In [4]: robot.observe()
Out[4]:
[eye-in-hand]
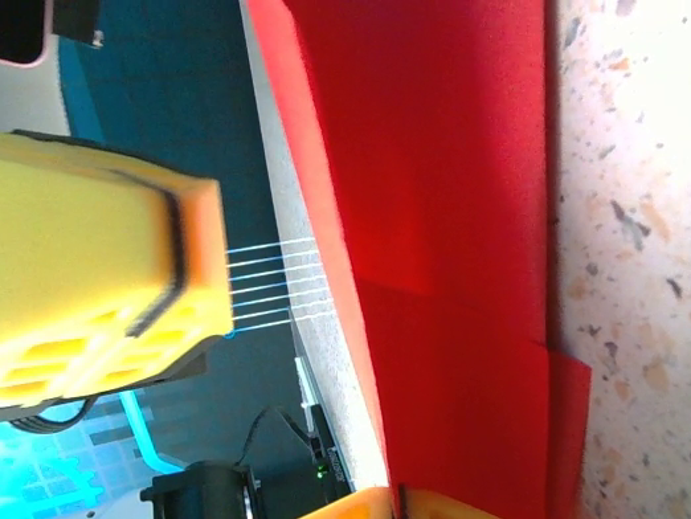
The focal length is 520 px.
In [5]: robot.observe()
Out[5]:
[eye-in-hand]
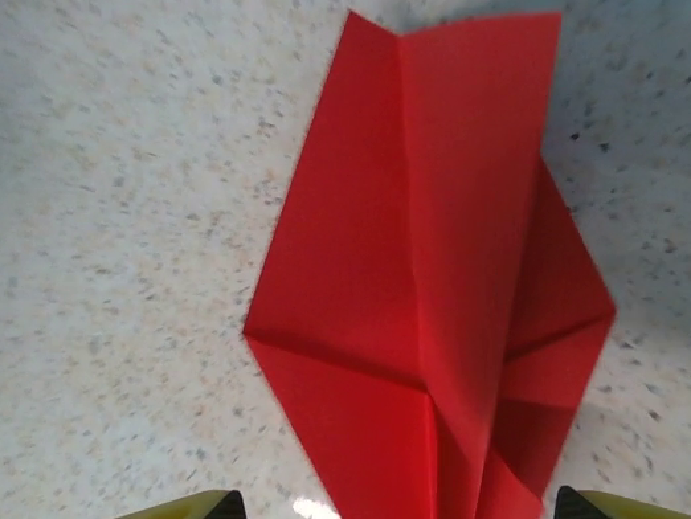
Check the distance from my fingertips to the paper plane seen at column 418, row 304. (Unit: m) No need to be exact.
0.07 m.
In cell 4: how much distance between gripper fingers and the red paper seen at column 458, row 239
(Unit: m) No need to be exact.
The gap is 0.05 m.
